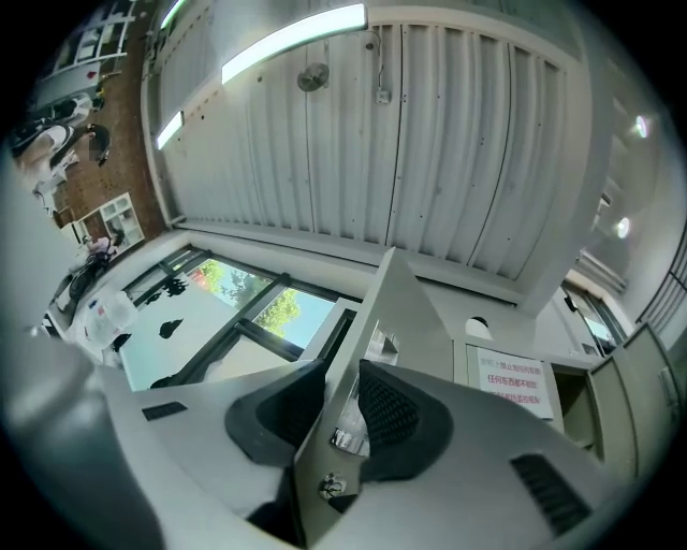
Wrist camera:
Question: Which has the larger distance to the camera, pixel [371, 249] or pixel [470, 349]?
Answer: pixel [371, 249]

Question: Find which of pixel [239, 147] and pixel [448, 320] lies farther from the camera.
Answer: pixel [239, 147]

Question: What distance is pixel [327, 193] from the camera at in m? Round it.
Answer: 1.3

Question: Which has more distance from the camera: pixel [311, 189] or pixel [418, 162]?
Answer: pixel [311, 189]

